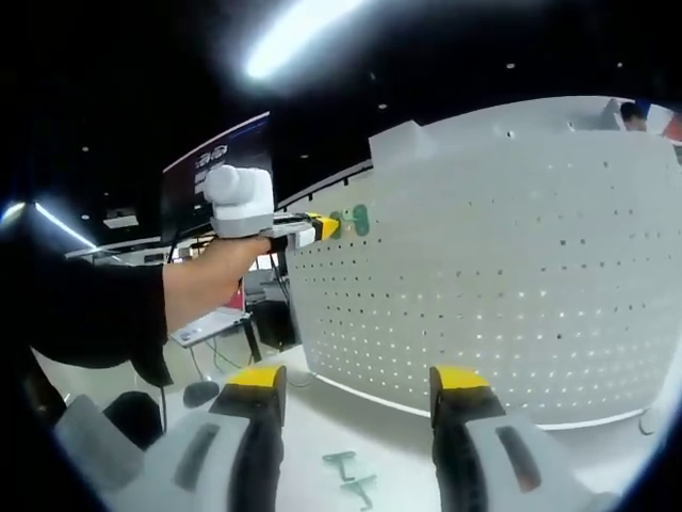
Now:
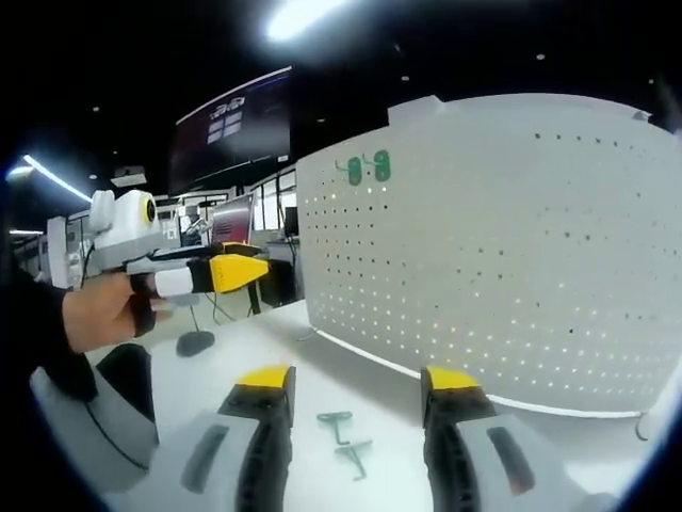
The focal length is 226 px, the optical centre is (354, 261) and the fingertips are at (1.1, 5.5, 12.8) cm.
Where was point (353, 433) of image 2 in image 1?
[358, 470]
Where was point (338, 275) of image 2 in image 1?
[337, 313]
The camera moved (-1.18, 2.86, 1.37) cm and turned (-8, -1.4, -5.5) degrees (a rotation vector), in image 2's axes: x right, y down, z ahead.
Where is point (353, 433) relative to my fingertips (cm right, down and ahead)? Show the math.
In image 1: (358, 470)
Lens distortion: too large to triangulate
Estimated depth ≈ 21.3 cm
Right of the camera ≈ -0.1 cm
Down from the camera ≈ 20.5 cm
Offset = (right, down, depth) − fingertips = (-0.1, 20.5, 21.3) − (1.1, 5.5, 12.8) = (-1.2, 15.0, 8.5) cm
Would the fingertips close on that exact spot? no
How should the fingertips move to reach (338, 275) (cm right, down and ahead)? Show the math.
In image 1: (337, 313)
Lens distortion: too large to triangulate
Estimated depth ≈ 39.2 cm
Right of the camera = (x − centre x) × depth ÷ focal length = (338 − 354) × 39.2 ÷ 226 = -2.8 cm
Down from the camera = (y − centre y) × depth ÷ focal length = (275 − 261) × 39.2 ÷ 226 = 2.4 cm
Offset = (right, down, depth) − fingertips = (-2.8, 2.4, 39.2) − (1.1, 5.5, 12.8) = (-3.9, -3.1, 26.4) cm
Would the fingertips close on that exact spot? no
